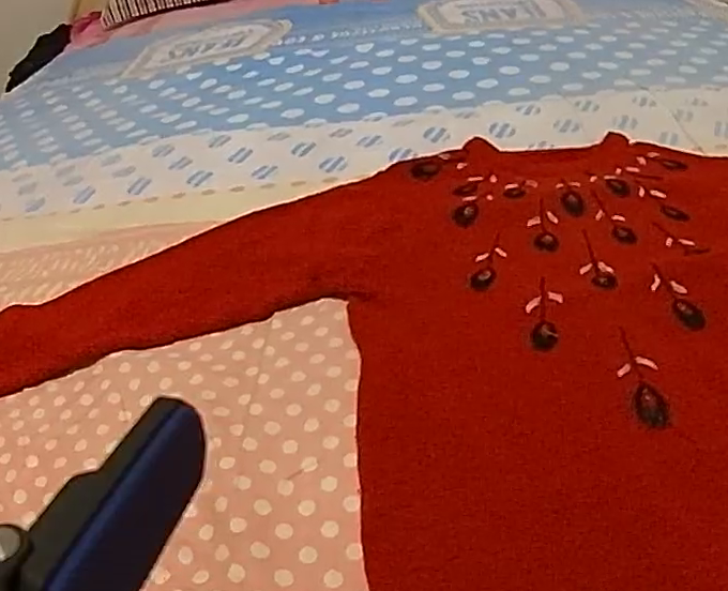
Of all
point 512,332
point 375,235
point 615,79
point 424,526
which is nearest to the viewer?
point 424,526

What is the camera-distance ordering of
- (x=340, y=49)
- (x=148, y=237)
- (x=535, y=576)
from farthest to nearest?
(x=340, y=49), (x=148, y=237), (x=535, y=576)

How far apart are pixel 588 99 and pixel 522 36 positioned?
0.310 m

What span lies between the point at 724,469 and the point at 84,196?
679mm

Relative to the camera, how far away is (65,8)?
1957 millimetres

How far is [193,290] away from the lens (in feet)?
1.706

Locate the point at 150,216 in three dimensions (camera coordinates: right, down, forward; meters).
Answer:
(-0.219, -0.074, 0.638)

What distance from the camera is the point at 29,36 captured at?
6.603ft

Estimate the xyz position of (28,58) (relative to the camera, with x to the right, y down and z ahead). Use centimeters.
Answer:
(-110.2, -70.4, 179.9)

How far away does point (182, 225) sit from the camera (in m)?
0.616

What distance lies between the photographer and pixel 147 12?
5.279 ft

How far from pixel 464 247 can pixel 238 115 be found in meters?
0.470

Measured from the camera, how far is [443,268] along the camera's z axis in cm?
48.7

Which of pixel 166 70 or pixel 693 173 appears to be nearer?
pixel 693 173

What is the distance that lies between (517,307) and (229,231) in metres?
0.277

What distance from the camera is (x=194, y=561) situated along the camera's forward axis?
1.056 ft

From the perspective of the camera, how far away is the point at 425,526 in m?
0.318

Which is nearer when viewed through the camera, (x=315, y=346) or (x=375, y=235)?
(x=315, y=346)

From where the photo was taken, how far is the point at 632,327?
1.297 feet

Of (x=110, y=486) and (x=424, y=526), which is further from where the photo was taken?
(x=424, y=526)

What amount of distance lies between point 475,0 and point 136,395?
1.136m

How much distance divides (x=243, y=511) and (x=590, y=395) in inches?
8.13

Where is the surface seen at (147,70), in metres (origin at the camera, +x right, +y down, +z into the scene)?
(-0.425, -0.411, 1.148)
